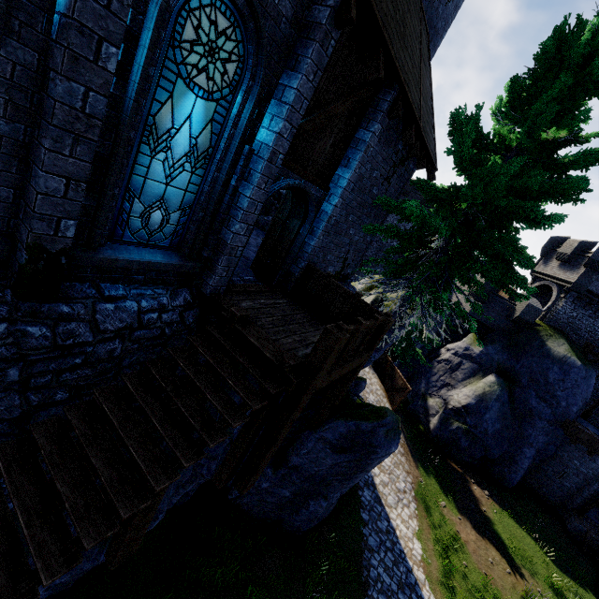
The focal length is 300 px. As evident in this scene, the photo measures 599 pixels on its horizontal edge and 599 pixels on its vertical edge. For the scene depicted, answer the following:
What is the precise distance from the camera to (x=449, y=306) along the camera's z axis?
801 cm

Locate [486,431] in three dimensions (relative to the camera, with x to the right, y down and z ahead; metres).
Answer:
(12.82, 9.09, 20.56)

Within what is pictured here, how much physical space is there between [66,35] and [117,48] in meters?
0.43

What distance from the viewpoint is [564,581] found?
14.4 metres

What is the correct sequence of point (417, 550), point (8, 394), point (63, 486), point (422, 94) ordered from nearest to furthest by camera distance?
point (63, 486), point (8, 394), point (422, 94), point (417, 550)

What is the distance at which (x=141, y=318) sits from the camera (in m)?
5.22

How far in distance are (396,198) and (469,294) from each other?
18.4 meters

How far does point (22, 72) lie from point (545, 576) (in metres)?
25.2

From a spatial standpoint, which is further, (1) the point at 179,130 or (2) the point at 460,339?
(2) the point at 460,339

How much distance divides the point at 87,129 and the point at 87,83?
1.43 ft

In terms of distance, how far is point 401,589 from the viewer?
1127cm

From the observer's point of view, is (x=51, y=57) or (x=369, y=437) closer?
(x=51, y=57)

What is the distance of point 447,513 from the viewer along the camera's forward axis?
15.9 metres

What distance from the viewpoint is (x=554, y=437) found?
2075 centimetres

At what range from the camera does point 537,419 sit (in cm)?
2089

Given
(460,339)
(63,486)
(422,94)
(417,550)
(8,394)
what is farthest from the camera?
(460,339)

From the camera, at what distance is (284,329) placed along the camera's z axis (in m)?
6.68

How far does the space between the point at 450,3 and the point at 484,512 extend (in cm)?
2534

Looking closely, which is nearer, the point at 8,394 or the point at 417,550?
the point at 8,394

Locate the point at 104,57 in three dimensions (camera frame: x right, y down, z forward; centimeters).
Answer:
(-200, -248, 307)

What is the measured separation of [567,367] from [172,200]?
1078 inches

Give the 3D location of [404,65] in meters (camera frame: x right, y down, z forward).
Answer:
(2.51, -5.59, 7.14)

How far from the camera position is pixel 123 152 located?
395 centimetres
